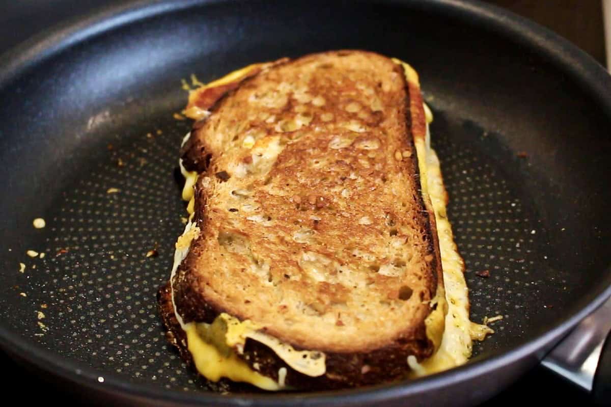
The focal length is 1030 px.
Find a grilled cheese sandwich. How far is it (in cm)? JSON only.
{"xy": [323, 269], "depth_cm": 38.5}
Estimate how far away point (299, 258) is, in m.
0.387
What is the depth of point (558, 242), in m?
0.433
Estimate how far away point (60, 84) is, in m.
0.498
